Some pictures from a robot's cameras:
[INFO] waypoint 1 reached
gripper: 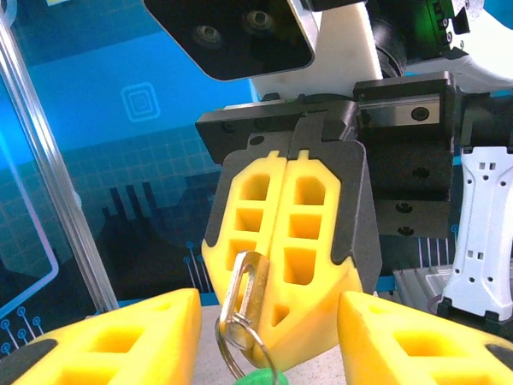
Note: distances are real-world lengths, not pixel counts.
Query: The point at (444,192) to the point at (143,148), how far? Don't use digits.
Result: seven hundred five millimetres
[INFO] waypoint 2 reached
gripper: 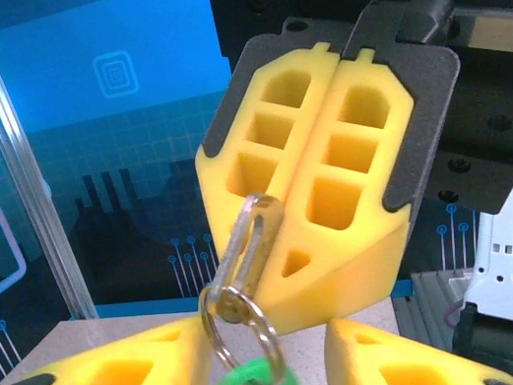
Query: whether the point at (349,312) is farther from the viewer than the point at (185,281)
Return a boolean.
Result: false
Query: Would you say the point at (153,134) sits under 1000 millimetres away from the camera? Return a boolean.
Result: true
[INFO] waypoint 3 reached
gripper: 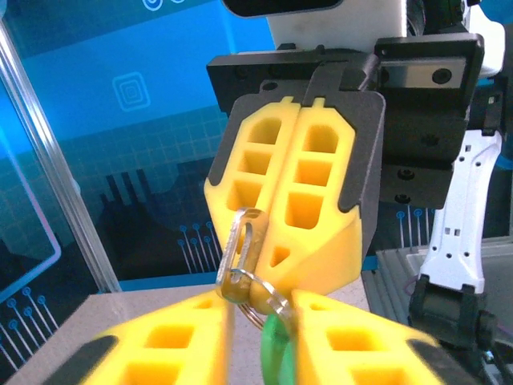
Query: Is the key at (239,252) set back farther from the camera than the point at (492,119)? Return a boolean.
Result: false
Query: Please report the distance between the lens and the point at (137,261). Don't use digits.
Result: eight hundred sixty-five millimetres
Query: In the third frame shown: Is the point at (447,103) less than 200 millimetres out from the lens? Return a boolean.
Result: true
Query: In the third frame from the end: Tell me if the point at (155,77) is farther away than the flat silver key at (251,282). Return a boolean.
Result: true
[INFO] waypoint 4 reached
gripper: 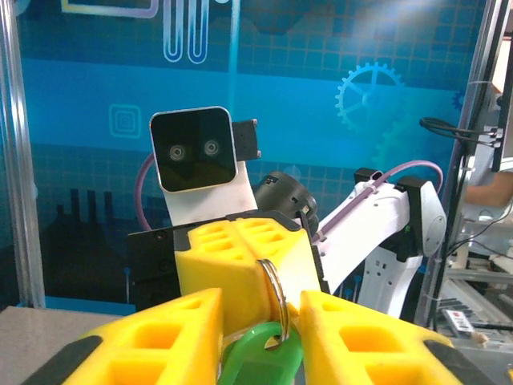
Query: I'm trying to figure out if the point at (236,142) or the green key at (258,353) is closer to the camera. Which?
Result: the green key at (258,353)
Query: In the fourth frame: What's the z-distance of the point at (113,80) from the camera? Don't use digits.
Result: six hundred ninety-six millimetres
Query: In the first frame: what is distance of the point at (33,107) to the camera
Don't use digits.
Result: seven hundred thirty-three millimetres
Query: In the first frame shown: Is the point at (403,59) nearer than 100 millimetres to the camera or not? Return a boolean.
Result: false
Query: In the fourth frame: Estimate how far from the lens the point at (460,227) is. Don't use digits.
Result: seven hundred seven millimetres
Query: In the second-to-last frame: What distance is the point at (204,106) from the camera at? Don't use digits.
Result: six hundred seventy-four millimetres
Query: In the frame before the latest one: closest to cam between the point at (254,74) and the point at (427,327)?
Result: the point at (254,74)
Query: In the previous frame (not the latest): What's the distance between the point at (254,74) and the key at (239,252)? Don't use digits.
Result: seventy-five millimetres
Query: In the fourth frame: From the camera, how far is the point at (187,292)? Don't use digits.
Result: one hundred one millimetres
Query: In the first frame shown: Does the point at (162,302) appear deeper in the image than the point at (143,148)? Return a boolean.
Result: false
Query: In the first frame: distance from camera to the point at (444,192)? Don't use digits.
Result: one hundred twenty-eight millimetres
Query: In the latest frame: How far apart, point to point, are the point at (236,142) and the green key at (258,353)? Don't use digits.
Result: one hundred twelve millimetres
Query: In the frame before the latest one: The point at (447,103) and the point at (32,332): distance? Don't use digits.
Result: eight hundred fifty-eight millimetres
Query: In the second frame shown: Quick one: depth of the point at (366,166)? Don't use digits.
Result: eighty-four millimetres
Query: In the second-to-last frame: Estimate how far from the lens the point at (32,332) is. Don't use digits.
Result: six hundred seventy-one millimetres
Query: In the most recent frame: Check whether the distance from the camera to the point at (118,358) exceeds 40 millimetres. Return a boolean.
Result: true
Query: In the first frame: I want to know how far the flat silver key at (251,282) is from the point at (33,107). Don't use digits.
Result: eight hundred thirty-four millimetres
